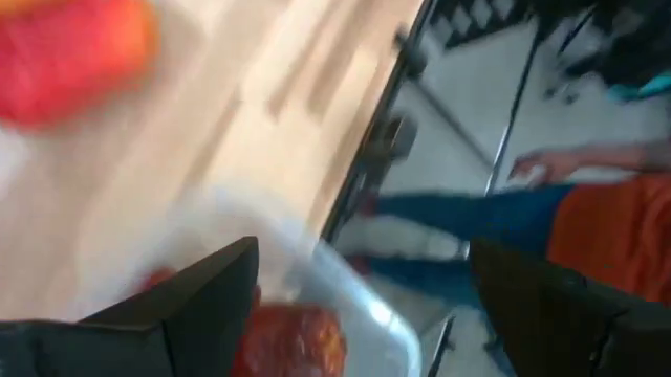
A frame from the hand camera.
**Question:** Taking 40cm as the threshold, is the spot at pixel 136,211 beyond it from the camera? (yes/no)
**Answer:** No

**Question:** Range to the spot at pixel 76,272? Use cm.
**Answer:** The depth is 23.7cm.

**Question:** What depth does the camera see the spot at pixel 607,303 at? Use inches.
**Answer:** Close to 2.5in.

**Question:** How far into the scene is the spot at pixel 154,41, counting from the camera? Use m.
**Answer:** 0.231m, roughly.

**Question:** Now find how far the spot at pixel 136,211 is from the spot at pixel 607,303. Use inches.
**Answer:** Straight line: 11.3in.

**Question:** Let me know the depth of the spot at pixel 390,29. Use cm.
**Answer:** Depth: 41.6cm.

